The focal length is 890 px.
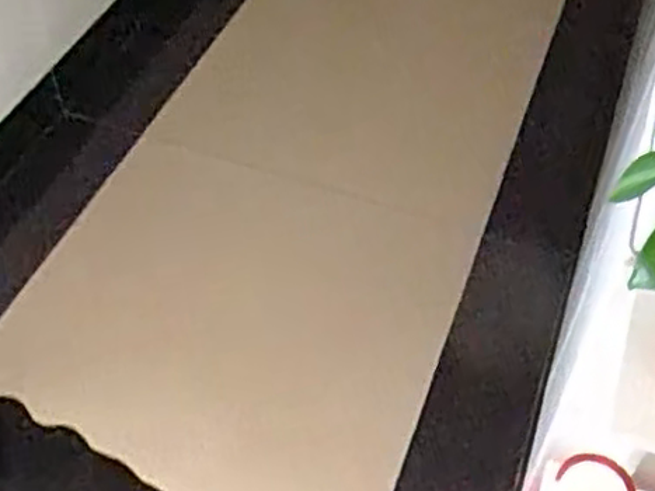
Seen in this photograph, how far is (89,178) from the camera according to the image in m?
1.978

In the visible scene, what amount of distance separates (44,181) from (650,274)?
1589 millimetres

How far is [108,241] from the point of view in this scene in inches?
91.35

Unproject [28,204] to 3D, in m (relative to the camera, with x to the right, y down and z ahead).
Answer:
(-0.615, -0.087, 1.920)

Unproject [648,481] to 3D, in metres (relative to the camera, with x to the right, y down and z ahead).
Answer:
(0.422, 0.311, 1.140)

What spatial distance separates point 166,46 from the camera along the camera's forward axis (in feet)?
7.309

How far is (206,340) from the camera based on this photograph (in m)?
2.516

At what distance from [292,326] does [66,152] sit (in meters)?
0.672

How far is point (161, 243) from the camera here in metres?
2.465

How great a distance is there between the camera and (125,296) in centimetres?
228.2

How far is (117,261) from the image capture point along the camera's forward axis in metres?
2.335

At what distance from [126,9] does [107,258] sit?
625 mm

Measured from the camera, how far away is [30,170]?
191.8 cm

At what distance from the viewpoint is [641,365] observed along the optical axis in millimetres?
792

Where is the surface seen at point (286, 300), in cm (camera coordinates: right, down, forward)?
(-10.5, 14.8, 241.5)
